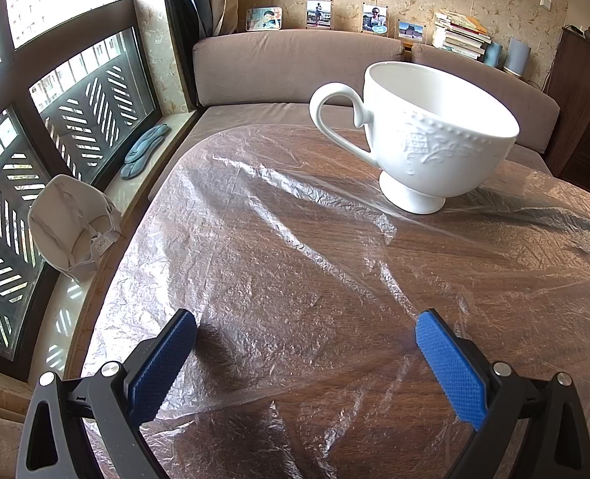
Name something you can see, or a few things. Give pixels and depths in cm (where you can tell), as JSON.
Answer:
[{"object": "table", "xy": [436, 245], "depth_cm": 13.3}, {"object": "white footed cup", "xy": [424, 133], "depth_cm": 9.1}, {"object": "crinkled plastic film", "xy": [290, 236]}]

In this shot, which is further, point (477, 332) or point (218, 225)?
point (218, 225)

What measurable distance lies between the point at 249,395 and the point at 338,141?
0.124 meters

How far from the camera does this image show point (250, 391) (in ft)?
0.310

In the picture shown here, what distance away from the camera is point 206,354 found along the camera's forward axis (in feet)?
0.341

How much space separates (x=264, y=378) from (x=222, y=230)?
0.267ft

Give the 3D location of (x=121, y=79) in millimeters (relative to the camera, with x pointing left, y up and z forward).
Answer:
(822, 749, 874)

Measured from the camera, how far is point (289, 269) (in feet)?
0.420

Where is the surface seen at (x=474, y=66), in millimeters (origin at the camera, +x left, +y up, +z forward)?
(-785, 778, 786)

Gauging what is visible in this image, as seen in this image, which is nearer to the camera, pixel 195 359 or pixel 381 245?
pixel 195 359

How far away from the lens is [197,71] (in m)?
1.000

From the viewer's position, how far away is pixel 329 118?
0.993 meters

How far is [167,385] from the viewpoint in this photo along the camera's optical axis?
7.5cm

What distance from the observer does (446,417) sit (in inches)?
3.20

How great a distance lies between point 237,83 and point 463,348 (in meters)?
1.261

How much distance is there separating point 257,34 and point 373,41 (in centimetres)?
48.7

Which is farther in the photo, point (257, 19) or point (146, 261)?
point (257, 19)

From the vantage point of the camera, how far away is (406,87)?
5.16 inches
